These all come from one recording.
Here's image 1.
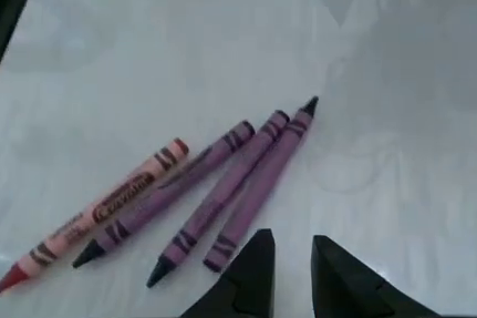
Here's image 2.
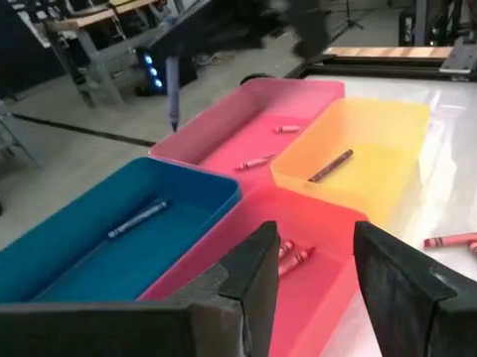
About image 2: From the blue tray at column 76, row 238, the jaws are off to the right as seen in the photo.
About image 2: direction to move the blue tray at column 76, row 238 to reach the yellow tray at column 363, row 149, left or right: right
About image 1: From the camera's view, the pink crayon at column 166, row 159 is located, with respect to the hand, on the left.
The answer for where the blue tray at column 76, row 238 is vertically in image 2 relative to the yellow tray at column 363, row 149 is down.
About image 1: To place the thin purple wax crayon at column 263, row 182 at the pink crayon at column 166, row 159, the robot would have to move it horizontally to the left in the image.
